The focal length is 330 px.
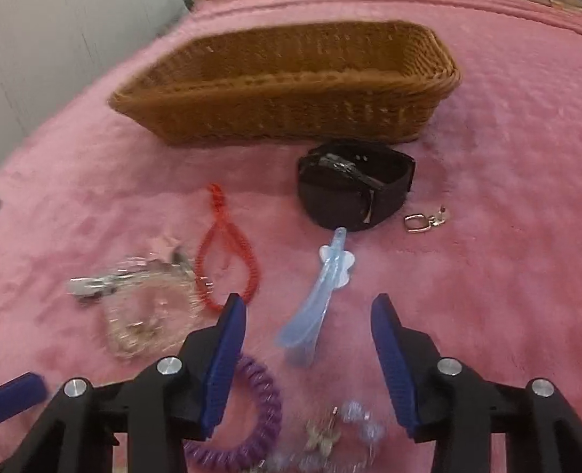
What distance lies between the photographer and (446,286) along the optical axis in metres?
0.15

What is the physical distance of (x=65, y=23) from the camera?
905 millimetres

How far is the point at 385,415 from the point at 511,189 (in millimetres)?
164

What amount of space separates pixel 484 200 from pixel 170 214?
8.13 inches

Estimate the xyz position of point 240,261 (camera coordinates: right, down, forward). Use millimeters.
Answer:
(-28, 14, 180)

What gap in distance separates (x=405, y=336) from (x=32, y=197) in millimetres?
382

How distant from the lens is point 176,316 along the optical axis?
0.16 m

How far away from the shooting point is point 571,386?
0.316 ft

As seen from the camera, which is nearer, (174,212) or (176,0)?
(174,212)

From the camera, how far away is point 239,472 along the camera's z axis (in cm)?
10.7

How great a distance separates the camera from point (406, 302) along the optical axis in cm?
14.6

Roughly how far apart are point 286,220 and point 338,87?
0.09m

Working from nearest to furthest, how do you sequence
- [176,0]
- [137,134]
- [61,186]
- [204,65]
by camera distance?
[61,186] → [137,134] → [204,65] → [176,0]

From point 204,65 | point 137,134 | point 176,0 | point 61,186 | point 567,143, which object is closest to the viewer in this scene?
point 567,143

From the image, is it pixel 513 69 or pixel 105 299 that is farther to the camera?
pixel 513 69

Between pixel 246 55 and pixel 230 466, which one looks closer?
pixel 230 466

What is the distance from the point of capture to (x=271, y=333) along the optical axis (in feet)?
0.49

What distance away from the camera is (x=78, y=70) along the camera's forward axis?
1.06 metres

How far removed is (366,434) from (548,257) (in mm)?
136

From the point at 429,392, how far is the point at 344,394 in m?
0.06

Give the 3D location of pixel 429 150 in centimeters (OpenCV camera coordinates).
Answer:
(10.1, -6.3, 22.0)

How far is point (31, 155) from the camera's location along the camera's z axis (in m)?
0.37

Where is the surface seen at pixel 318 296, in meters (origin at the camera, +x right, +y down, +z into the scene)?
(0.013, 0.028, 0.151)
